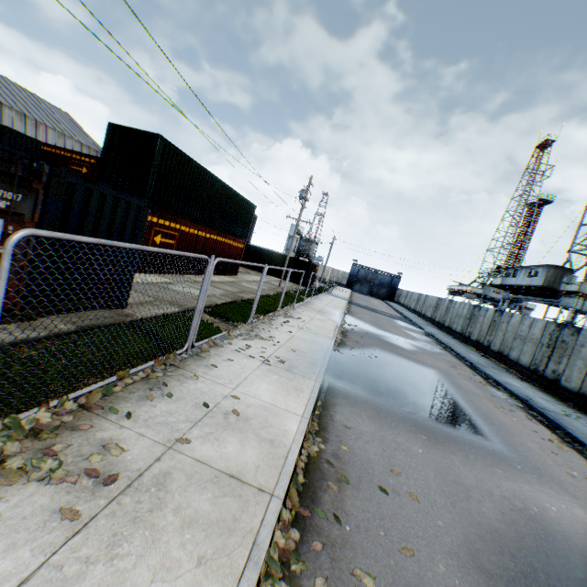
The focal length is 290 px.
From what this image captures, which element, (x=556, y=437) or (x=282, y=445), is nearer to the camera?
(x=282, y=445)

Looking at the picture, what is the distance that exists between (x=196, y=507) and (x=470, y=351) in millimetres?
22794

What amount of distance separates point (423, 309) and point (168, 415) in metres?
43.3

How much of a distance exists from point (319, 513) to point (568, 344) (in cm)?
1670

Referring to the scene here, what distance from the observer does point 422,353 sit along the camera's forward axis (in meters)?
15.8

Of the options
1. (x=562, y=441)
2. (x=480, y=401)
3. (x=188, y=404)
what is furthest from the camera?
(x=480, y=401)

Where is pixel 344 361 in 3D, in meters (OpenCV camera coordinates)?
(1.73, 2.33, 9.99)

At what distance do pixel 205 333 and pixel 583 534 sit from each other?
8.23m

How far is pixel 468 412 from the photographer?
28.3ft

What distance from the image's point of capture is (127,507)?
269cm

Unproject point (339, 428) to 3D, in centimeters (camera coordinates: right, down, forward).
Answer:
(88, 256, 556)

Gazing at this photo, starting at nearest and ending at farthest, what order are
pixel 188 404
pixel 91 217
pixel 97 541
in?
1. pixel 97 541
2. pixel 188 404
3. pixel 91 217

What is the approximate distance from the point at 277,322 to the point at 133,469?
29.4 feet

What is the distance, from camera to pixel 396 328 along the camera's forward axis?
23.1m

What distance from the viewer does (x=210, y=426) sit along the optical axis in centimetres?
419

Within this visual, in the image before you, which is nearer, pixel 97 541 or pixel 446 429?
pixel 97 541

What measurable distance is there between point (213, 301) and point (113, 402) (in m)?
8.41

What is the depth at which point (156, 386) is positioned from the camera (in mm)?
4770

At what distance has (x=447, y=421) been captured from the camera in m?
7.48

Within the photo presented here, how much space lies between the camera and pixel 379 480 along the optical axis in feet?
14.5

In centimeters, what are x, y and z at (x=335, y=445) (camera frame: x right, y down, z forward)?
(71, 258, 498)

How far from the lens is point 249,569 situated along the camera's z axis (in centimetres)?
248
